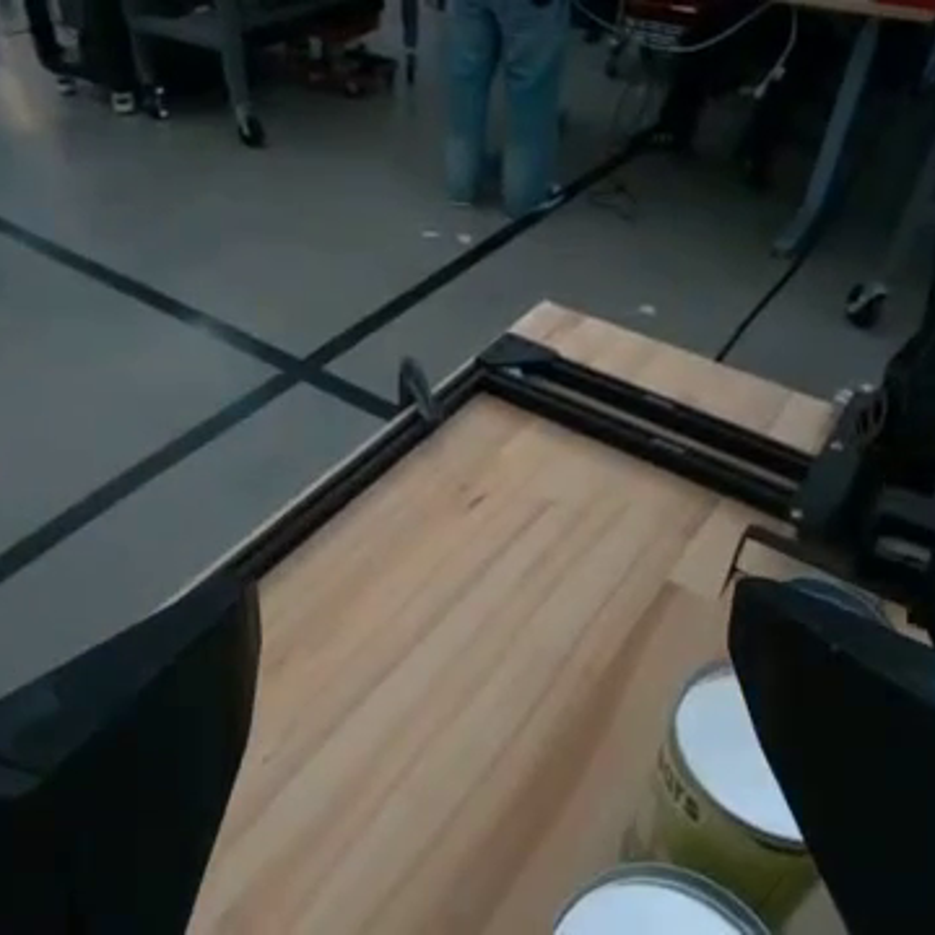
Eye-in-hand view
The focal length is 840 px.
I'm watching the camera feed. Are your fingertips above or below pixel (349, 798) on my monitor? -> above
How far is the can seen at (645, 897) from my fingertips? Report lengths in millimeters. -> 171 millimeters
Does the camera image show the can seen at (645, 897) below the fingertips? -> yes
